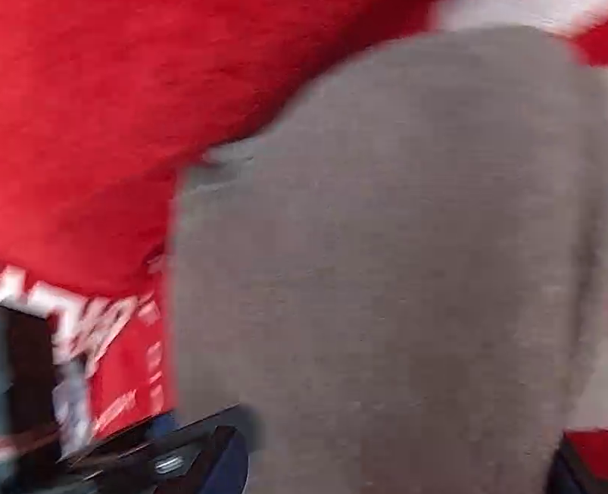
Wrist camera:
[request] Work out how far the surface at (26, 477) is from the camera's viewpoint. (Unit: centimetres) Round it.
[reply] 16 cm.
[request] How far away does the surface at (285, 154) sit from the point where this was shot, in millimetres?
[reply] 194 mm.
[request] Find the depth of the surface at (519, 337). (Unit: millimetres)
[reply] 101 mm.
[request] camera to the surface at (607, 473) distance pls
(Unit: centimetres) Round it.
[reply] 9 cm.
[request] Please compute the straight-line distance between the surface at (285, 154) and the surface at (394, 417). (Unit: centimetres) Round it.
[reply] 12 cm.
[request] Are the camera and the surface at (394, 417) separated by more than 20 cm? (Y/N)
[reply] N.
